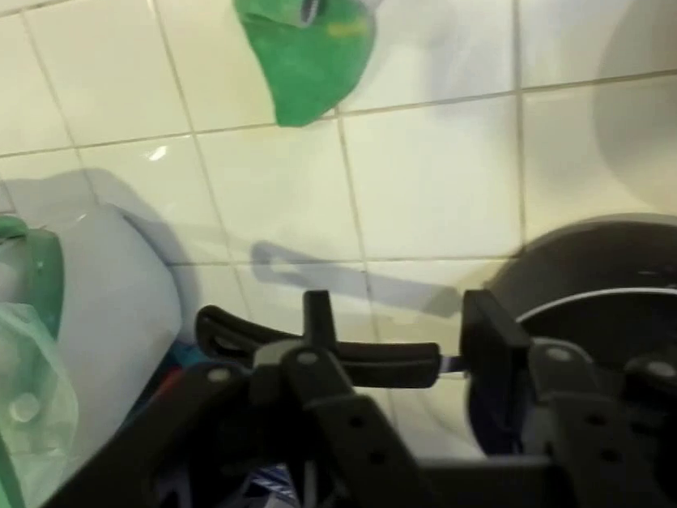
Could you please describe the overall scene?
The view looks past the dark jaws of a gripper, which are positioned around a black handle, towards a surface of white square tiles. A dark round vessel stands on the right, a white object and translucent green plastic are on the left, and a green item lies near the top. Several shadows fall across the tiles.
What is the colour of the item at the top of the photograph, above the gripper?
The item at the top of the photograph is mainly green.
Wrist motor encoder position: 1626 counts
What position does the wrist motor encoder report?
The wrist motor encoder reports a position of 1626 counts.
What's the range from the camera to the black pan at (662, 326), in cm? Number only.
39.9
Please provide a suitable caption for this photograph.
A robotic gripper holds a black handle above a white tiled surface.
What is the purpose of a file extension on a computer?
A file extension indicates the format of a file, which helps the operating system select a suitable program to open it.
